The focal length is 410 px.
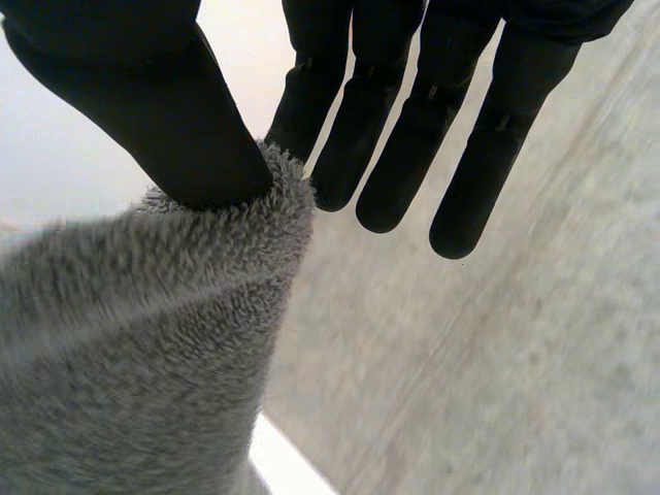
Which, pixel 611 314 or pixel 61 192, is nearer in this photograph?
pixel 611 314

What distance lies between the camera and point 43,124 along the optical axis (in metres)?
0.678

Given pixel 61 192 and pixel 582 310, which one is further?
pixel 61 192

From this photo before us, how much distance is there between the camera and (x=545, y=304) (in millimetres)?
590

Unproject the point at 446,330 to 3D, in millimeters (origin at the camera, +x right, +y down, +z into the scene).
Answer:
(190, 137, 646)

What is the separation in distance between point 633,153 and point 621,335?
0.263 metres

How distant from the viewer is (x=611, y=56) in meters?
0.617

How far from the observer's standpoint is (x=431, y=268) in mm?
679

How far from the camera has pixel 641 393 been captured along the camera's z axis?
0.515 m

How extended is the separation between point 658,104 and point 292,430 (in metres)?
0.770

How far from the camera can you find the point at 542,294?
0.595 metres

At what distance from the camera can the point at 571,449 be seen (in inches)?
21.00

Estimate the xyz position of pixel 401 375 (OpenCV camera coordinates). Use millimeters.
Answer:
(122, 214, 659)

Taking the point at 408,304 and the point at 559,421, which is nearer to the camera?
the point at 559,421

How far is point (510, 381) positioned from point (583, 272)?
7.36 inches

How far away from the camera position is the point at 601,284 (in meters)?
0.564

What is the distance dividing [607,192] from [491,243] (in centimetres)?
17.6
